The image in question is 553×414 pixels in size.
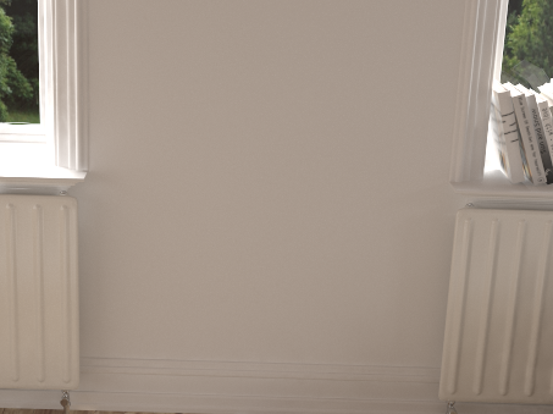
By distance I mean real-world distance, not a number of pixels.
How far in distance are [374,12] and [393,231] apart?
566 millimetres

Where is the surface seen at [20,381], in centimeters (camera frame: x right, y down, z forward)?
(-68, 46, 282)

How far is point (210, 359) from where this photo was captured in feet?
9.55

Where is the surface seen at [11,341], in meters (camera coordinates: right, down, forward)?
(-0.69, 0.35, 2.79)

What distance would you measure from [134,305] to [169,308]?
0.09 m

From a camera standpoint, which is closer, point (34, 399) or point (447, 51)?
point (447, 51)

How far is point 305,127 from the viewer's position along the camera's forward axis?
2.74m

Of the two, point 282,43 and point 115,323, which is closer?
point 282,43

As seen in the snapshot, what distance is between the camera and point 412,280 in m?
2.87

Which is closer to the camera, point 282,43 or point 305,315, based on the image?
point 282,43

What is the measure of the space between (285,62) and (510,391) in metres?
1.05

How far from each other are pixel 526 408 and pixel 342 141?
2.97 feet

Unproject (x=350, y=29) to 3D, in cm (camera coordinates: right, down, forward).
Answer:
(18, -44, 268)

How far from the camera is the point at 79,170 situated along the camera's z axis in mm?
2736

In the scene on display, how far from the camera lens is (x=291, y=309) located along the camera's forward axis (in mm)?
2880

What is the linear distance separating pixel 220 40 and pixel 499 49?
764mm

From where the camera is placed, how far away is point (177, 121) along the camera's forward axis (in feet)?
8.94

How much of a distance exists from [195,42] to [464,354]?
1067mm

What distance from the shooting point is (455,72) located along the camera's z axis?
2.72m

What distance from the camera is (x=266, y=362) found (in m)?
2.92

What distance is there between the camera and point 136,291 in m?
2.85
